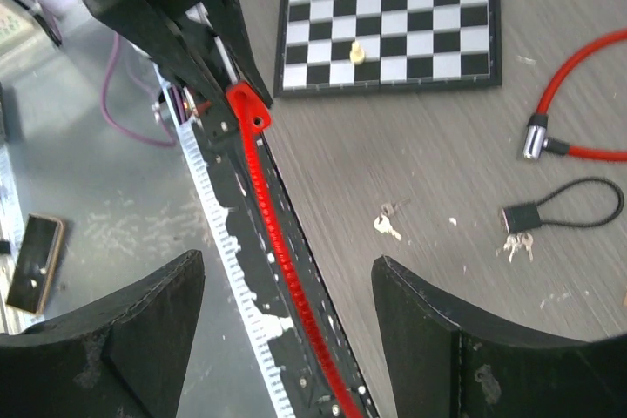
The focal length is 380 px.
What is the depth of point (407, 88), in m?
0.52
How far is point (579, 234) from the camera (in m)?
0.46
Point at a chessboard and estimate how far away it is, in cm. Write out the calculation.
Location: (428, 41)
Edge pixels: (278, 48), (500, 48)
Size in pixels = 500 - 278 = 222 px
Real size ≈ 31.1 cm
Distance from the camera = focal length * real size / size in pixels = 380 * 31.1 / 222 = 53.2 cm
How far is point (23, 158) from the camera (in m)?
0.70
